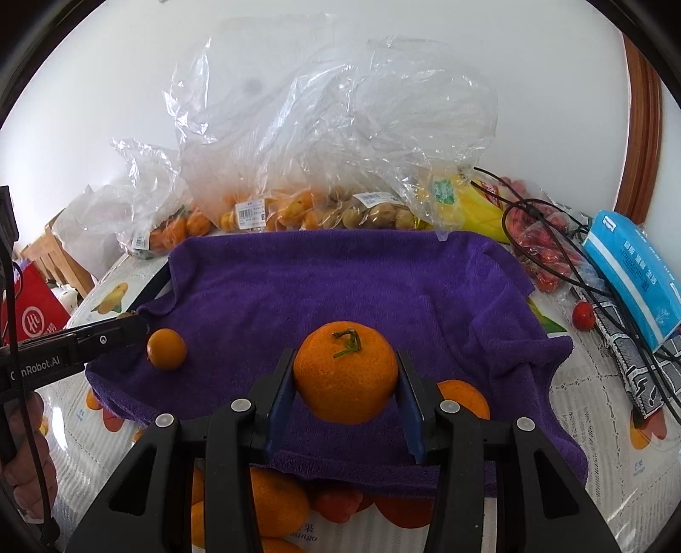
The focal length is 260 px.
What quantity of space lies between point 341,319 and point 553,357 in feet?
0.508

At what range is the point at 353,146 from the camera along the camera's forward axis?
22.1cm

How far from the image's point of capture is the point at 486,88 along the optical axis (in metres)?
0.105

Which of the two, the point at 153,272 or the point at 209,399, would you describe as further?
the point at 153,272

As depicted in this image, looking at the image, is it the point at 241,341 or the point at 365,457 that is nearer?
the point at 365,457

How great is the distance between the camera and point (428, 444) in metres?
0.064

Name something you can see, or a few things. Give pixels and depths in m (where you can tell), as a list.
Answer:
- red bag (32, 315)
- small red tomato (583, 315)
- blue tissue pack (635, 272)
- little orange kumquat (166, 348): 0.162 m
- purple towel (341, 280): 0.239 m
- mandarin (346, 377): 0.089 m

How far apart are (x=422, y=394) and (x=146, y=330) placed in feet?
0.575

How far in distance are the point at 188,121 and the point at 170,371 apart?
0.639 feet

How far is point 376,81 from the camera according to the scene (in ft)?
0.524

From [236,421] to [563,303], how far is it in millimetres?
275

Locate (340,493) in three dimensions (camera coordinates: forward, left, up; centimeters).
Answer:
(9.8, 0.2, -9.8)

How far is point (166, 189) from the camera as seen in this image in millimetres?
221

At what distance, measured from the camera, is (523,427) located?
60 millimetres

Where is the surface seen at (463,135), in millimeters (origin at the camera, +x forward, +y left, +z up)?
(178, -100, 131)

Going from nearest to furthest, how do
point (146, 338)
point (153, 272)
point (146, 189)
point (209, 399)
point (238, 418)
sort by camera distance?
1. point (238, 418)
2. point (209, 399)
3. point (146, 338)
4. point (146, 189)
5. point (153, 272)

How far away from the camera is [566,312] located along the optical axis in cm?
18.1

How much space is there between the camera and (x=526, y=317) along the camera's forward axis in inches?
5.61
